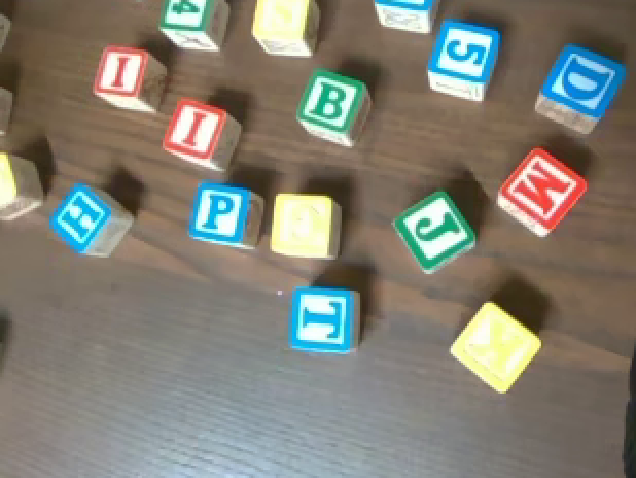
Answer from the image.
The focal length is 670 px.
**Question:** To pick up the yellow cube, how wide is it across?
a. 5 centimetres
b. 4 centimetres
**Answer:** b. 4 centimetres

